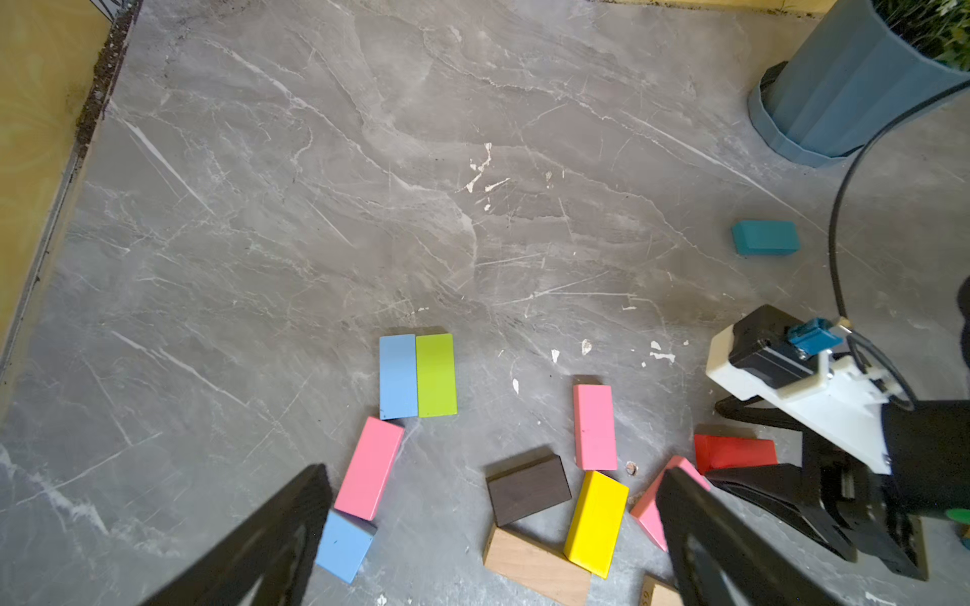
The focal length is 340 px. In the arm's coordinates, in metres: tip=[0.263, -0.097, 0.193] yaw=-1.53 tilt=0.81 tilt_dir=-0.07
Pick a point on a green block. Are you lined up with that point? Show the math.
Green block: at (436, 346)
Spot straight below the gripper: (461, 442)
Gap right in the image ≈ -0.022 m
Gap up in the image ≈ 0.070 m
Image right, in the arm's axes = (cos(yaw), sin(yaw)) = (cos(-1.53), sin(-1.53)) = (0.041, -0.999)
Image up, in the arm's axes = (-sin(yaw), cos(yaw)) = (0.999, 0.041)
Move = gap right × image right + gap up × image up = -0.022 × (0.041, -0.999) + 0.070 × (0.999, 0.041) = (0.069, 0.025) m
New position = tip + move = (0.263, -0.097) + (0.069, 0.025) = (0.332, -0.072) m
Length of the move = √(0.069² + 0.025²) = 0.073 m
Lined up (within 0.02 m)? 0.073 ≥ 0.02, so no
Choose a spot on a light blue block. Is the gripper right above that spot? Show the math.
Light blue block: at (399, 350)
Spot straight below the gripper: (461, 442)
Gap right in the image ≈ -0.052 m
Gap up in the image ≈ 0.067 m
Image right, in the arm's axes = (cos(yaw), sin(yaw)) = (cos(-1.53), sin(-1.53)) = (0.041, -0.999)
Image up, in the arm's axes = (-sin(yaw), cos(yaw)) = (0.999, 0.041)
Move = gap right × image right + gap up × image up = -0.052 × (0.041, -0.999) + 0.067 × (0.999, 0.041) = (0.065, 0.055) m
New position = tip + move = (0.263, -0.097) + (0.065, 0.055) = (0.328, -0.042) m
Length of the move = √(0.065² + 0.055²) = 0.085 m
Lined up (within 0.02 m)? 0.085 ≥ 0.02, so no
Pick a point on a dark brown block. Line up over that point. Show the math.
Dark brown block: at (527, 489)
Spot straight below the gripper: (461, 442)
Gap right in the image ≈ 0.049 m
Gap up in the image ≈ -0.029 m
Image right, in the arm's axes = (cos(yaw), sin(yaw)) = (cos(-1.53), sin(-1.53)) = (0.041, -0.999)
Image up, in the arm's axes = (-sin(yaw), cos(yaw)) = (0.999, 0.041)
Move = gap right × image right + gap up × image up = 0.049 × (0.041, -0.999) + (-0.029) × (0.999, 0.041) = (-0.027, -0.050) m
New position = tip + move = (0.263, -0.097) + (-0.027, -0.050) = (0.236, -0.147) m
Length of the move = √((-0.027)² + (-0.050)²) = 0.057 m
Lined up before moving (within 0.02 m)? 0.057 ≥ 0.02, so no
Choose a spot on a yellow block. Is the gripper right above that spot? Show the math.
Yellow block: at (601, 508)
Spot straight below the gripper: (461, 442)
Gap right in the image ≈ 0.105 m
Gap up in the image ≈ -0.042 m
Image right, in the arm's axes = (cos(yaw), sin(yaw)) = (cos(-1.53), sin(-1.53)) = (0.041, -0.999)
Image up, in the arm's axes = (-sin(yaw), cos(yaw)) = (0.999, 0.041)
Move = gap right × image right + gap up × image up = 0.105 × (0.041, -0.999) + (-0.042) × (0.999, 0.041) = (-0.038, -0.107) m
New position = tip + move = (0.263, -0.097) + (-0.038, -0.107) = (0.225, -0.204) m
Length of the move = √((-0.038)² + (-0.107)²) = 0.114 m
Lined up (within 0.02 m)? 0.114 ≥ 0.02, so no
